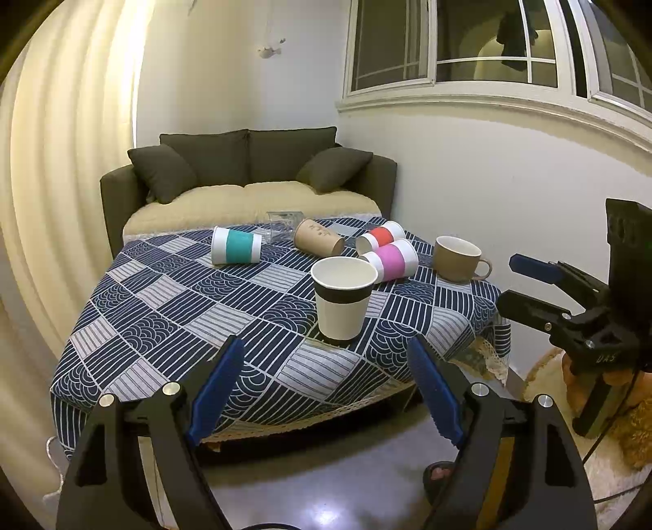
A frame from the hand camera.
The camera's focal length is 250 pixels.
the spot at x=262, y=459 depth from viewpoint (m): 0.47
depth of the spot at x=340, y=363 (m): 0.28
depth of the spot at x=488, y=102 (m): 0.57
d_depth(the spot at x=290, y=261, the spot at x=144, y=330) (m): 0.21
nearer the camera, the spot at x=508, y=301 or the spot at x=359, y=143: spot at x=508, y=301
